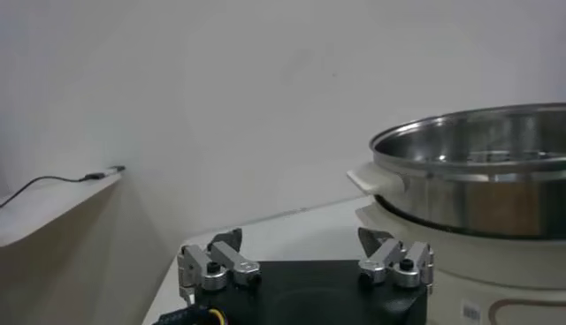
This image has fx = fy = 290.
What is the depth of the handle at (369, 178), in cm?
35.8
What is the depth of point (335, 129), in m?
0.73
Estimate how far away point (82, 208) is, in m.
0.70
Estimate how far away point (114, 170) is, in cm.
66.6
